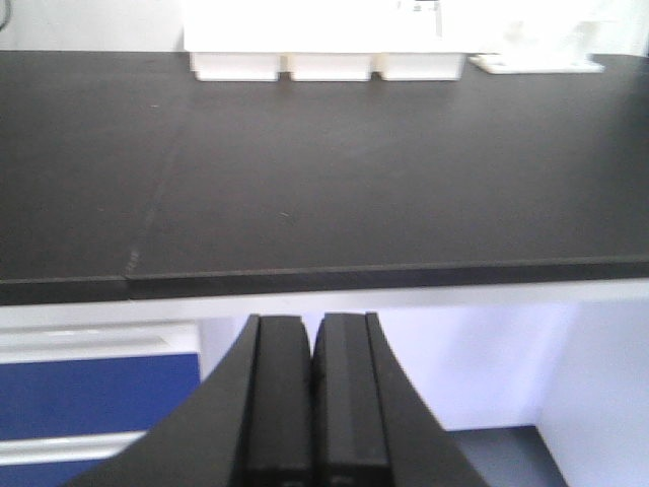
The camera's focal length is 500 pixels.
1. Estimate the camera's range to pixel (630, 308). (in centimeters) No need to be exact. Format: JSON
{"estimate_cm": 83}
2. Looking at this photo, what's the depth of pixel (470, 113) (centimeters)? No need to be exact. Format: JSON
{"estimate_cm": 72}
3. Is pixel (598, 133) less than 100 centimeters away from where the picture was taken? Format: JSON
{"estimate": true}
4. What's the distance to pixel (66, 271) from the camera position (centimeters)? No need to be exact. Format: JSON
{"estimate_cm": 39}
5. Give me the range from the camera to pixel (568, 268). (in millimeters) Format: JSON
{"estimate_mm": 418}
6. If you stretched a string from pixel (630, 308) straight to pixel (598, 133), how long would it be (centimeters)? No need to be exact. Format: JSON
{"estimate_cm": 34}
